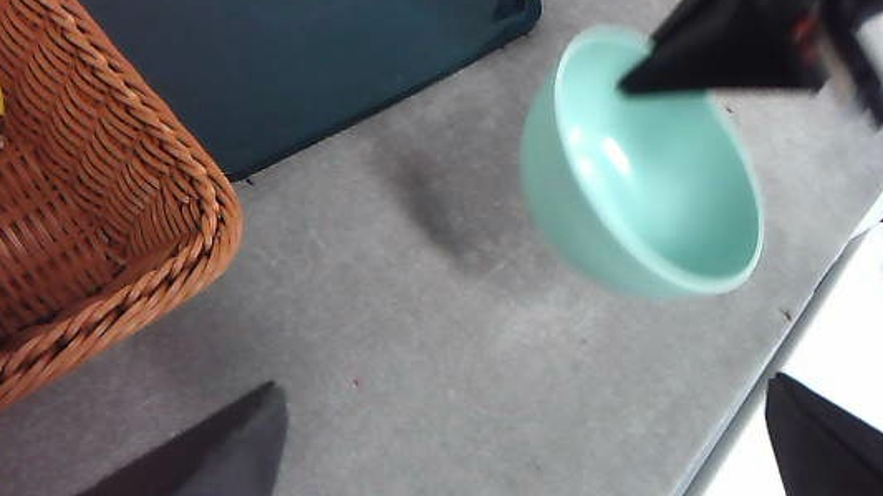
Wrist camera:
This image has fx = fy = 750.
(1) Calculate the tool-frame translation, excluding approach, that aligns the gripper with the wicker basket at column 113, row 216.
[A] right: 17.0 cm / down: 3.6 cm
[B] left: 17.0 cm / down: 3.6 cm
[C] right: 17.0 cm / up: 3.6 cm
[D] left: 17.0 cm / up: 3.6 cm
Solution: [B] left: 17.0 cm / down: 3.6 cm
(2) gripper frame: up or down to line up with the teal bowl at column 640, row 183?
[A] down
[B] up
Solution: [A] down
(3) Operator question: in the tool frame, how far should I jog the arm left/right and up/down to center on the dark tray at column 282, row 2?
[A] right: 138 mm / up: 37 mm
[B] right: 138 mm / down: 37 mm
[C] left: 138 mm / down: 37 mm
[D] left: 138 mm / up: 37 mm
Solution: [D] left: 138 mm / up: 37 mm
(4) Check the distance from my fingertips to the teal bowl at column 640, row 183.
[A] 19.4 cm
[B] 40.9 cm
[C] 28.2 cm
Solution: [C] 28.2 cm
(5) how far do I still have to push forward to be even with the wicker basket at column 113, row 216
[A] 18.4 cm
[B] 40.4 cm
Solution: [A] 18.4 cm
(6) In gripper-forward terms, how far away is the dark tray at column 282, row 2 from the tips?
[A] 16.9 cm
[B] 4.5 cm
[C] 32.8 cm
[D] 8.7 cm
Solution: [C] 32.8 cm
